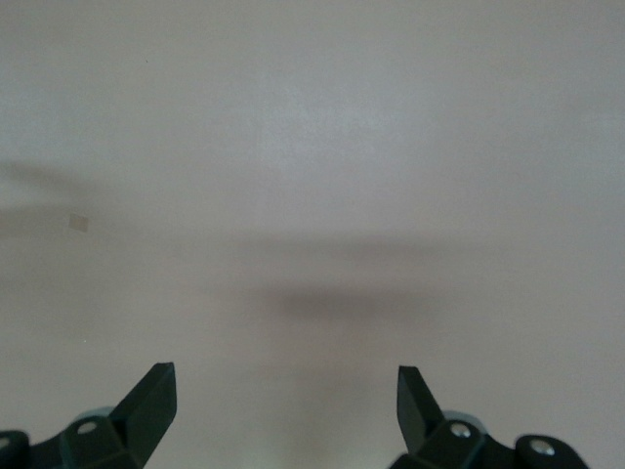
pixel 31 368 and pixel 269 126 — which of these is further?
pixel 31 368

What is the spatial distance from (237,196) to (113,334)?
0.306 meters

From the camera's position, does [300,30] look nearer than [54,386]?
Yes

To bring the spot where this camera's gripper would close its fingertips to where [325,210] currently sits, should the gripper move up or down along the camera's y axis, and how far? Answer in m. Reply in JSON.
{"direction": "up", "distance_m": 0.097}

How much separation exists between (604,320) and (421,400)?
23.97 inches

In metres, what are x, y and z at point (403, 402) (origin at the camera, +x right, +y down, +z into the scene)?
(0.034, 0.064, 0.144)

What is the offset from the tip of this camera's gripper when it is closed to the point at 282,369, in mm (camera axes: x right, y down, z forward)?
(-41, 154, 440)

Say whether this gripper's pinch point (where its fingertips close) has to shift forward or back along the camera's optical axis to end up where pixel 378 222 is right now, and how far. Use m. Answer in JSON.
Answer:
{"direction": "forward", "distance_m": 0.394}

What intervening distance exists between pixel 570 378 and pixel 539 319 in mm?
112

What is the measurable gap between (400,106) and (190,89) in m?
0.299

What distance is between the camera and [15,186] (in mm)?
572

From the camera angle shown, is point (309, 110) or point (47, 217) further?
point (47, 217)

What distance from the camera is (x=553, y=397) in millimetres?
592

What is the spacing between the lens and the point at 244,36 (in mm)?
522

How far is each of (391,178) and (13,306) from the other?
2.073 feet

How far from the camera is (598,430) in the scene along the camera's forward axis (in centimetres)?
59.8

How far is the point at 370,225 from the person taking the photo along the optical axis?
559 mm

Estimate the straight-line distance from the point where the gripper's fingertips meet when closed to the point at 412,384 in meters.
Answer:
0.057

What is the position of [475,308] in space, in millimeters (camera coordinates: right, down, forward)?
(244, 110, 574)

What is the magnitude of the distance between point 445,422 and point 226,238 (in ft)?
1.618

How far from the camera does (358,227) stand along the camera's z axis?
0.560 meters

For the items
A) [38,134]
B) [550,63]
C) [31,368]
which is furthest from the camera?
[31,368]

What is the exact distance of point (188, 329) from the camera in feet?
1.964

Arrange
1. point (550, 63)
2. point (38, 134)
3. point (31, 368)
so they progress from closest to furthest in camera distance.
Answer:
point (550, 63) < point (38, 134) < point (31, 368)

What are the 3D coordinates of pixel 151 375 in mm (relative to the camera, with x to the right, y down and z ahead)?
(-61, 52, 139)

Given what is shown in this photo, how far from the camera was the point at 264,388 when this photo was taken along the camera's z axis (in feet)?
2.001

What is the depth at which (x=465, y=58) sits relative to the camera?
1.689ft
